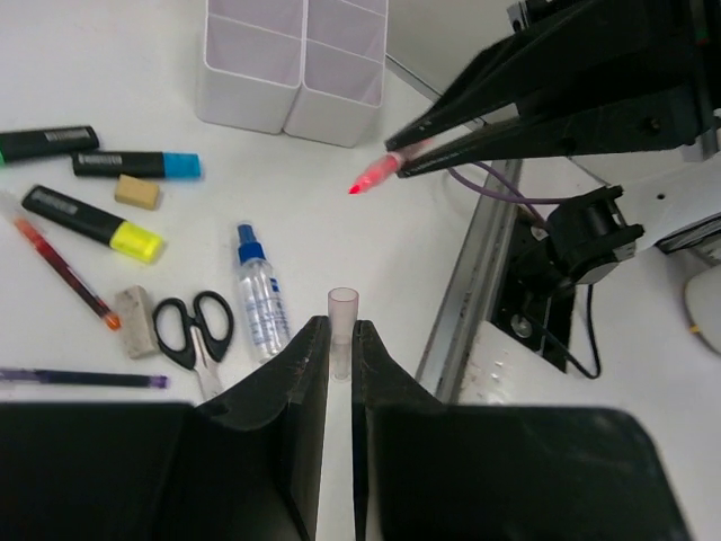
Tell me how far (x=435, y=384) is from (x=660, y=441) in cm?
33.0

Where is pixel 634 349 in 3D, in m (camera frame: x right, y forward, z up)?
(0.382, 0.598, -0.099)

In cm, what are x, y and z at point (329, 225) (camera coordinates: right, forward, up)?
(-2.8, 46.8, 5.4)

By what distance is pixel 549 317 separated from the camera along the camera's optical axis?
550 millimetres

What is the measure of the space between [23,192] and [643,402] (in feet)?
2.326

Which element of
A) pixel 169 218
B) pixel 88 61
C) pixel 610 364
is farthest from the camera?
pixel 610 364

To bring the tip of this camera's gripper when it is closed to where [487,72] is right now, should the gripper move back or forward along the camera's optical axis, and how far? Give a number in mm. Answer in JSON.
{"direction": "forward", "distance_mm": 61}

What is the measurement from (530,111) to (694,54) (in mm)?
63

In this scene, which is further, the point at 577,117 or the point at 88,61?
the point at 88,61

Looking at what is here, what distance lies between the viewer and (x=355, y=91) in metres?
0.510

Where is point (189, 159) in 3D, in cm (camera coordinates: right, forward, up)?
(-15.7, 41.3, 11.1)

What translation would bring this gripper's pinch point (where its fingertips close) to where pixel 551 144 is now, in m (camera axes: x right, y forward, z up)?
(0.089, 0.038, 0.074)

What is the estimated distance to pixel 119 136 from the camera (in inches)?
16.14

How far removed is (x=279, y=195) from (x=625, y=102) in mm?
347

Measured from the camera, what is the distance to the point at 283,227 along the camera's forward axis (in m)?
0.443

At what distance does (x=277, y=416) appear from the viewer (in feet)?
0.226

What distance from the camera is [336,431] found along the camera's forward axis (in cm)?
37.5

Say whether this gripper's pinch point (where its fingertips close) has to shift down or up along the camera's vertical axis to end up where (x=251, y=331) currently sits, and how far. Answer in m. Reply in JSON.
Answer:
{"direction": "down", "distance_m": 0.028}

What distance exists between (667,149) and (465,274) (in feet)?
1.218

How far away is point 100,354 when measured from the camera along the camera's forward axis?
0.324 meters

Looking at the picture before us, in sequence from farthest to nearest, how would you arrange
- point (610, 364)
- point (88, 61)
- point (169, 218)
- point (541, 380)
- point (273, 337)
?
point (610, 364), point (541, 380), point (88, 61), point (169, 218), point (273, 337)

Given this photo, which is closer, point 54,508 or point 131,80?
point 54,508

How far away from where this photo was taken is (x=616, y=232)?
431 mm

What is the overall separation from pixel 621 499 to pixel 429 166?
197 mm

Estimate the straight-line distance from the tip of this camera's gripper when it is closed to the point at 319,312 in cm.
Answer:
27.1

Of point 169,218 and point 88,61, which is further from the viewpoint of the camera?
point 88,61

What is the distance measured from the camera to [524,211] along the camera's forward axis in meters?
0.608
